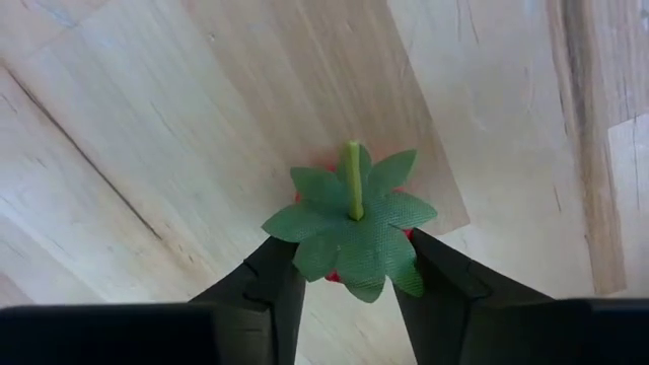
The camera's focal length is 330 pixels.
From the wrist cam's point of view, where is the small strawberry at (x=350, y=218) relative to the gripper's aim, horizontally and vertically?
0.3 centimetres left, 1.7 centimetres up
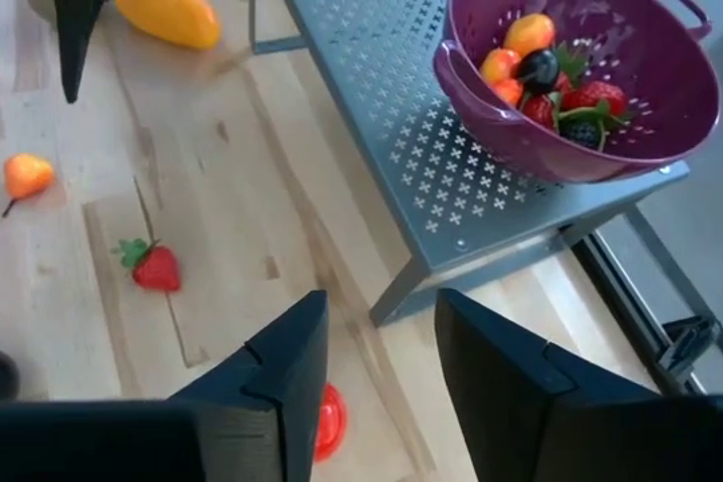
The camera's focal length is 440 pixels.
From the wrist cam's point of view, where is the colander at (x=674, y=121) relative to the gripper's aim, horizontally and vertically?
16.9 centimetres right, 3.2 centimetres up
